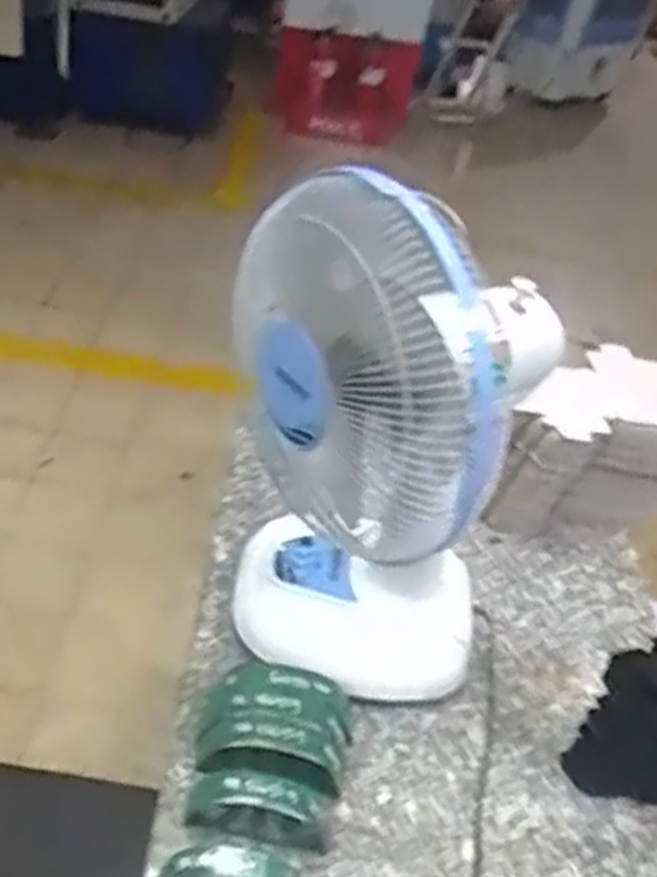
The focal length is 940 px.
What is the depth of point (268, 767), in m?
0.867
